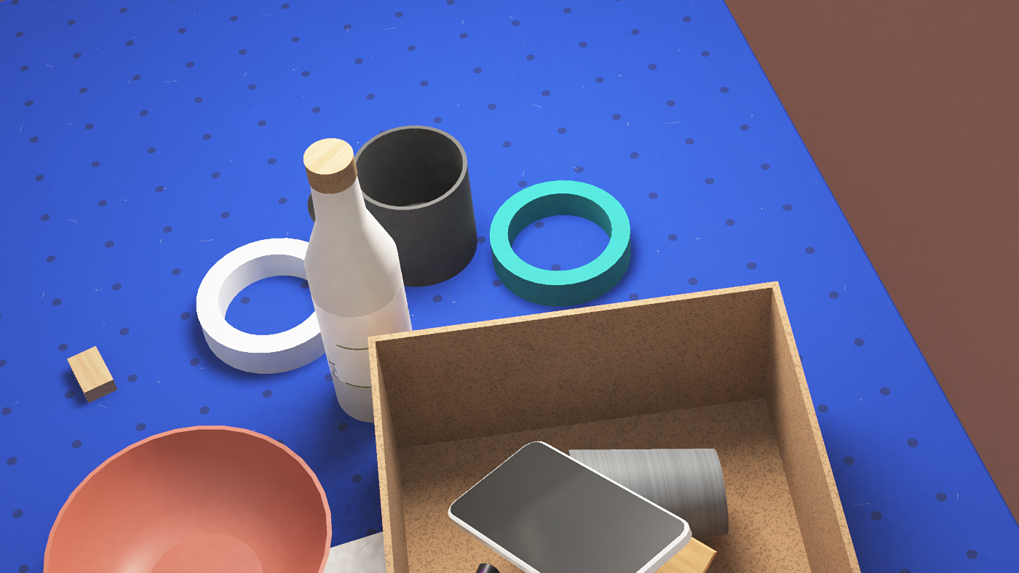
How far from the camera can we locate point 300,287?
1.278 m

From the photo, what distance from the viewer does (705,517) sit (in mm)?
1061

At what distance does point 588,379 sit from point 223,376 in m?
0.270

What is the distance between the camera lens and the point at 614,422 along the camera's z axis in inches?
46.25

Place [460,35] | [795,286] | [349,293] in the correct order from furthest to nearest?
[460,35], [795,286], [349,293]

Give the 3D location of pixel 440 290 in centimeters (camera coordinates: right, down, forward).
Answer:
(-5.0, 0.3, 126.6)

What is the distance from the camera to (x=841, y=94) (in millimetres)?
2685

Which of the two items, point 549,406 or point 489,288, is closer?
point 549,406

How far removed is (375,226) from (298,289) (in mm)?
209

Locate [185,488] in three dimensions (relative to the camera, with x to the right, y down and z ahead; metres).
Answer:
(-0.213, 0.133, 1.146)

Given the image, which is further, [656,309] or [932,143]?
[932,143]

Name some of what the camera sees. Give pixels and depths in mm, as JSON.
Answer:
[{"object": "phone", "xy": [566, 518], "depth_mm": 1011}]

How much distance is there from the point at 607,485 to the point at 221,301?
0.370m

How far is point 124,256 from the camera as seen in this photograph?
51.62 inches

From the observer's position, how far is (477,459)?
116.4 centimetres

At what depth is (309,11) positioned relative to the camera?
1477 millimetres

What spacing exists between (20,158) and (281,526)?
44.0 cm

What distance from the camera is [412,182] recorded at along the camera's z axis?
130.1 centimetres
